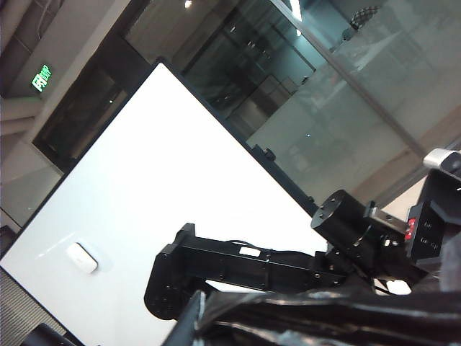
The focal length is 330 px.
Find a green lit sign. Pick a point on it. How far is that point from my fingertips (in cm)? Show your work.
Where the fingertips would meet: at (204, 299), depth: about 9.6 cm
Green lit sign: at (42, 78), depth: about 286.9 cm
Forward = object depth - fingertip depth = 286.9 - 9.6 = 277.3 cm
Right of the fingertips: about -166.3 cm
Down from the fingertips: about -84.7 cm
Total distance = sqrt(forward^2 + right^2 + down^2) = sqrt(277.3^2 + (-166.3)^2 + (-84.7)^2) = 334.3 cm
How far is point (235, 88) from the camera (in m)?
3.022
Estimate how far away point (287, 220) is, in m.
1.029
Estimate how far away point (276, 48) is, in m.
2.858
